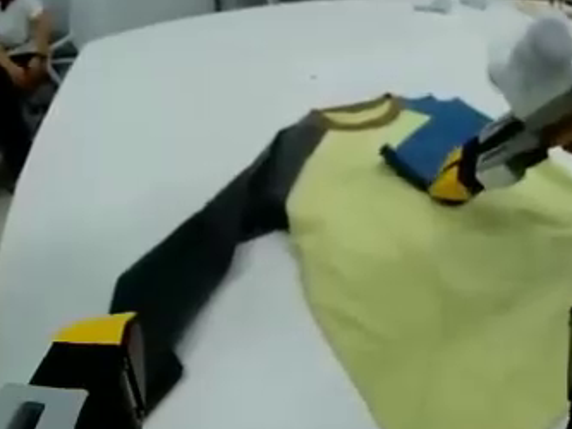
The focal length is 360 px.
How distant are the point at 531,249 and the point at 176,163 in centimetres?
38.3

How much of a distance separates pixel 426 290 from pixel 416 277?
0.015 metres

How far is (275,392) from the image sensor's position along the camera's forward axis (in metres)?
0.223

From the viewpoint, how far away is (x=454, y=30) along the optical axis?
2.544ft

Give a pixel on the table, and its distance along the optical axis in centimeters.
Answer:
[193, 81], 57.9 centimeters

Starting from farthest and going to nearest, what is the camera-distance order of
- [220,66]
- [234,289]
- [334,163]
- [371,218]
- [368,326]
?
[220,66]
[334,163]
[371,218]
[234,289]
[368,326]

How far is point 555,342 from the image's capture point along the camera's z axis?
20.8 centimetres

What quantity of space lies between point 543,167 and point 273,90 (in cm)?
39.7

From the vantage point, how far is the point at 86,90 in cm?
60.2

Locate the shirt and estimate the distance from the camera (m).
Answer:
(468, 287), 0.259 m

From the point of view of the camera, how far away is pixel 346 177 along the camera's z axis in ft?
1.204

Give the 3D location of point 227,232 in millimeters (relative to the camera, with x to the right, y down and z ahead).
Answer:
(-49, 16, 305)

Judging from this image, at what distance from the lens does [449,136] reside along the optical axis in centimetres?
40.9

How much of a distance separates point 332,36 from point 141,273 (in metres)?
0.657

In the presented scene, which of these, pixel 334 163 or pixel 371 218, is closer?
pixel 371 218

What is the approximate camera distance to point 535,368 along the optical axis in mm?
199

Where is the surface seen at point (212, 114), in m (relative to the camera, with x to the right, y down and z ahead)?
(-0.106, -0.136, 0.491)

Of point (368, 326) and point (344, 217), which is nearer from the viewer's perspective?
point (368, 326)

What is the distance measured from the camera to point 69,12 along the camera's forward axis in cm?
147.4
